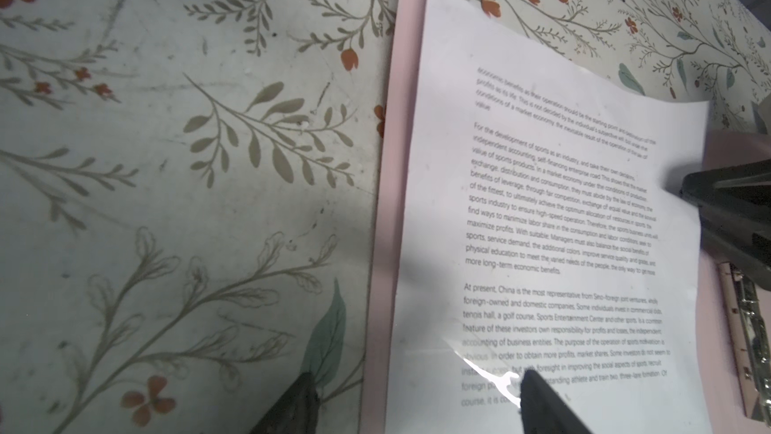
Measured at the fingertips, my distance to the small shiny metal clip is 253 mm.
